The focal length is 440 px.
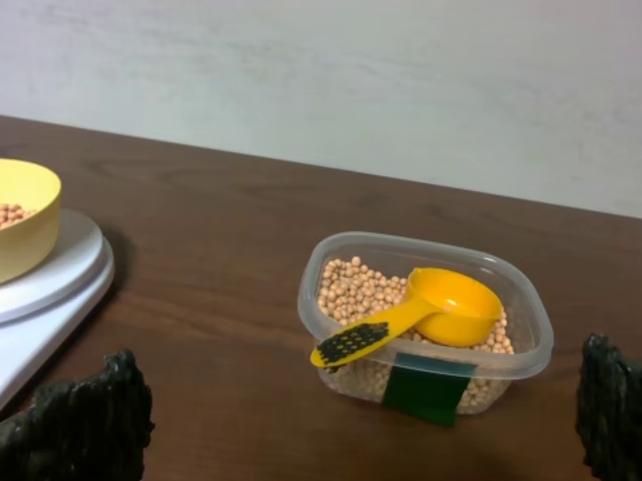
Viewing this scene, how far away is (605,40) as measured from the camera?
1.669 ft

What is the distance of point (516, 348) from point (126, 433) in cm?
25.6

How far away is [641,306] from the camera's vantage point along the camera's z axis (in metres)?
0.42

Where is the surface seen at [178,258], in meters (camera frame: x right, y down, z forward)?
(-0.128, 0.016, 0.403)

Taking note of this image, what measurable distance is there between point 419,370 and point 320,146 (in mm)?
416

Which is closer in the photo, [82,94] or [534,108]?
[534,108]

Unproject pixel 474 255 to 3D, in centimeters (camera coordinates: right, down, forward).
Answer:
(11.7, 1.2, 32.2)

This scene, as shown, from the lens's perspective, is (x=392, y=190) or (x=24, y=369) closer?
(x=24, y=369)

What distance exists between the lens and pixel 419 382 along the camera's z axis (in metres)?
0.26

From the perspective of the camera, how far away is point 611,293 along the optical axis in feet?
1.42

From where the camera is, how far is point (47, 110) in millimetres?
624

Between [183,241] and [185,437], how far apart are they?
211 mm

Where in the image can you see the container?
(526, 350)

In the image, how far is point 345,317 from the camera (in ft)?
0.91

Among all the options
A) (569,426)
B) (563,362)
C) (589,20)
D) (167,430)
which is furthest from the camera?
(589,20)

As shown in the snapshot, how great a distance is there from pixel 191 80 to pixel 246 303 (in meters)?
0.36

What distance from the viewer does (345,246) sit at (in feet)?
1.06

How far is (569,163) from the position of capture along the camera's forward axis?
1.930ft
